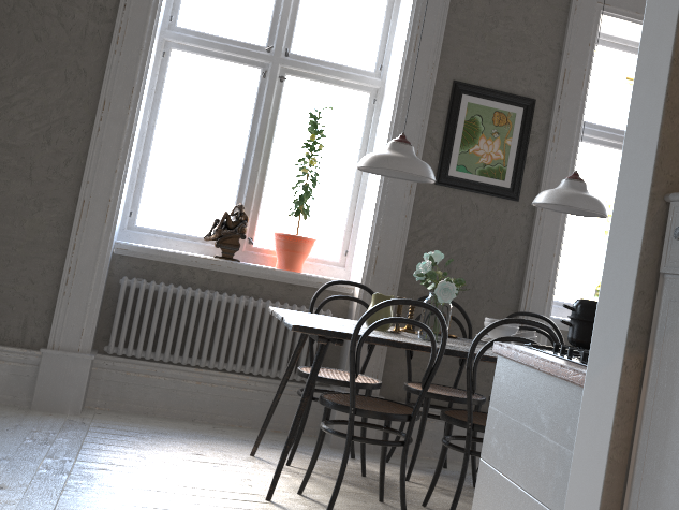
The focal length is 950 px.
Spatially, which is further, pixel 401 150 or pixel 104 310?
pixel 104 310

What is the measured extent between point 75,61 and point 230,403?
2.03m

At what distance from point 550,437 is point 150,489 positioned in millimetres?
1983

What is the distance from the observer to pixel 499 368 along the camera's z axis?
2915mm

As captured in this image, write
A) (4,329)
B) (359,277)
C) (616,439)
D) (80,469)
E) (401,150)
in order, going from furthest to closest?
(359,277) > (4,329) > (401,150) > (80,469) > (616,439)

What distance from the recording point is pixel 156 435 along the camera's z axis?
4909mm

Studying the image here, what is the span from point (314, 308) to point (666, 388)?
371cm

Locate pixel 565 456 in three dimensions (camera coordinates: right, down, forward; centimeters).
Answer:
(56, 50, 236)

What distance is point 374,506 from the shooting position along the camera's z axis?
4192 millimetres

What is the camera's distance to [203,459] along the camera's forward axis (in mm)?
4558

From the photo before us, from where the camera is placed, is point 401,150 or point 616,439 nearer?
point 616,439

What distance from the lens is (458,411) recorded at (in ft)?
14.1

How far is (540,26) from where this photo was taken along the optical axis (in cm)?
552

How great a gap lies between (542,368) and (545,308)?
9.98 feet

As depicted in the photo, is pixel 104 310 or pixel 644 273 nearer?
pixel 644 273

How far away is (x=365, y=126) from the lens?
575 centimetres

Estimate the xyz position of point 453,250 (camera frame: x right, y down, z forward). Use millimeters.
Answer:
(657, -24, 5461)

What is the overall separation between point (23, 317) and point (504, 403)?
10.1ft

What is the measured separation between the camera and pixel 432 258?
4.39 m

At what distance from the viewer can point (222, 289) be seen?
5462 mm

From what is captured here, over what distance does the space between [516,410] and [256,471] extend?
2.03m

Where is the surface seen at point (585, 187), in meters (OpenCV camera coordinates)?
(1.20, -0.33, 4.54)

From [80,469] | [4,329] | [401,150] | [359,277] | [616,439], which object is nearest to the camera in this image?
[616,439]
